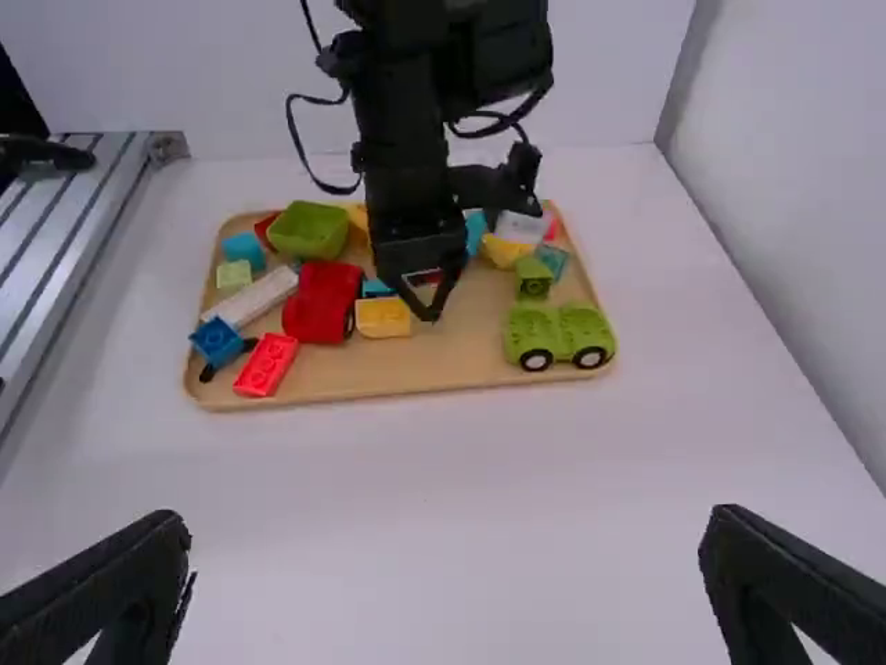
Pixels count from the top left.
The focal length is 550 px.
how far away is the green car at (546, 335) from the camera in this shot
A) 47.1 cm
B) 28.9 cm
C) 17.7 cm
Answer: A
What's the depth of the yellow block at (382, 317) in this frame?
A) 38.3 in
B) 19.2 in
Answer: B
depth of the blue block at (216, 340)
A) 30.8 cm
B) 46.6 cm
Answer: B
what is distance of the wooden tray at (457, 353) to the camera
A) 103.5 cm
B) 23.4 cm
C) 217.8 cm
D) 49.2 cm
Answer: D
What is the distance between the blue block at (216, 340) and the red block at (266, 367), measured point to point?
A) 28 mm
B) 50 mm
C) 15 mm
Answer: B
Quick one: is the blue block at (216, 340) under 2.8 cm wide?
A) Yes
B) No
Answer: B
